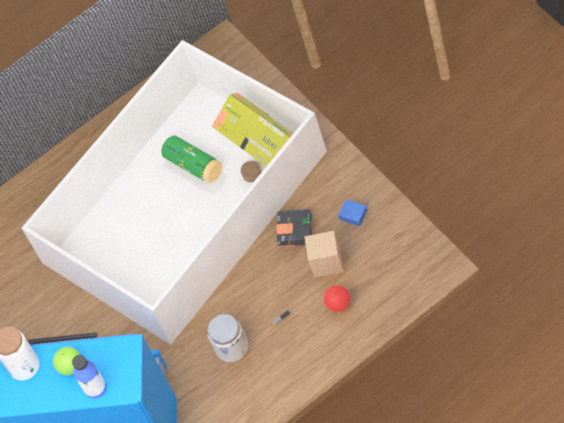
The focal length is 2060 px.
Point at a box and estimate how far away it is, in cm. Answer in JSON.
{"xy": [251, 129], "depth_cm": 472.8}
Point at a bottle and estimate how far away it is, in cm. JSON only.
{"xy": [88, 377], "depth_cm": 419.5}
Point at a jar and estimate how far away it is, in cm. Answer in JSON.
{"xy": [17, 354], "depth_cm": 423.2}
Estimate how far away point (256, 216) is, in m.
4.720
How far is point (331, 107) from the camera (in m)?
5.823
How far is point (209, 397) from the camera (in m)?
4.593
